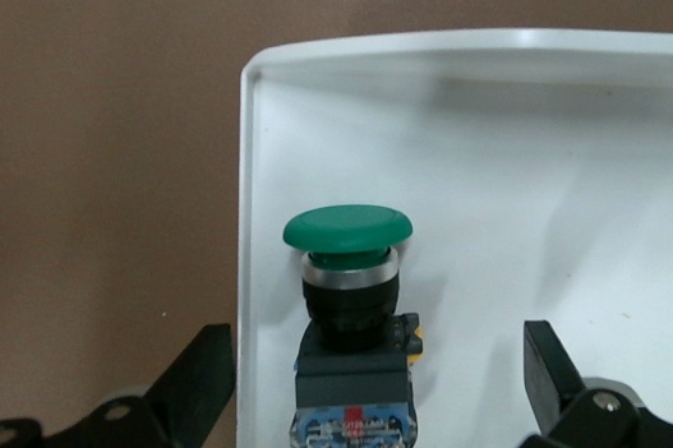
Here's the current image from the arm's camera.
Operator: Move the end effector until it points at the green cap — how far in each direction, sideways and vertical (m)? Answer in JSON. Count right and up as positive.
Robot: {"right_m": -0.008, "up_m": 0.037}
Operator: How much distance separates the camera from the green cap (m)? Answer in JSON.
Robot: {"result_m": 0.144}
